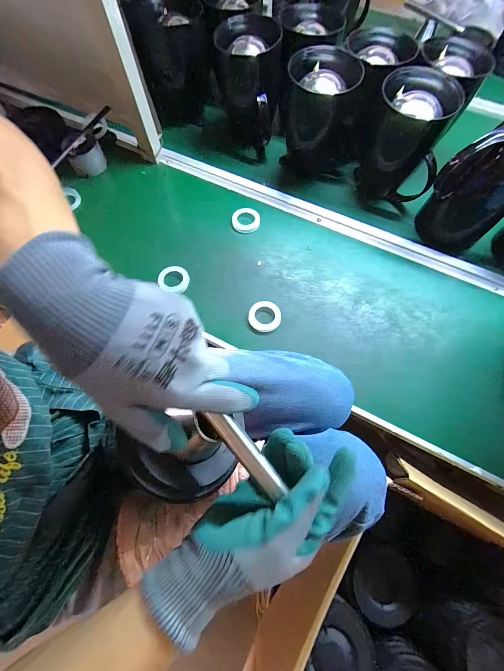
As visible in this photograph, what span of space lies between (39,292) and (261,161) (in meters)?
0.64

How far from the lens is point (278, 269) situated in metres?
0.55

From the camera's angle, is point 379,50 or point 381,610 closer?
point 381,610

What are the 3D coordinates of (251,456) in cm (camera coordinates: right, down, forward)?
(0.0, 9.4, 21.9)

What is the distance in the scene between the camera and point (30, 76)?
0.66 meters

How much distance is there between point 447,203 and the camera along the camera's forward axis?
53.2 centimetres

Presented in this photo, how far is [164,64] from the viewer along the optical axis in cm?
68.6

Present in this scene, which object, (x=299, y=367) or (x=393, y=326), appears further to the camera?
(x=393, y=326)

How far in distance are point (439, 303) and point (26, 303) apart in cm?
61.3

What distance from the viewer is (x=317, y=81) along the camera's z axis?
20.17 inches

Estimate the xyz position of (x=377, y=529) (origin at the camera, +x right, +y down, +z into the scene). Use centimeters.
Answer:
(22.2, 34.4, 49.9)

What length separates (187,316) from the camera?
184 millimetres

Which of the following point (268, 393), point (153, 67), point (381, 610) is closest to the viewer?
point (268, 393)

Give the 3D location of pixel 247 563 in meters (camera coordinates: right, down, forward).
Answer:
(-0.003, 0.160, 0.197)

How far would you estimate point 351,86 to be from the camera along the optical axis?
0.48 metres

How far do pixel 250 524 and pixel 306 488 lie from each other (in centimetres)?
5.0

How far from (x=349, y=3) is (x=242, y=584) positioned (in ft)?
4.23

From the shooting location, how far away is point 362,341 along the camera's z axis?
0.50 metres

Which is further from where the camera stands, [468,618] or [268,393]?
[468,618]

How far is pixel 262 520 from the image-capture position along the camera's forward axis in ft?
0.69

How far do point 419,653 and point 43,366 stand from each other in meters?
0.66

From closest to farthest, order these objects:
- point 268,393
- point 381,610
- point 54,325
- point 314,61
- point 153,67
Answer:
1. point 54,325
2. point 268,393
3. point 381,610
4. point 314,61
5. point 153,67

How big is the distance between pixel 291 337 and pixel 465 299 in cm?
34.6
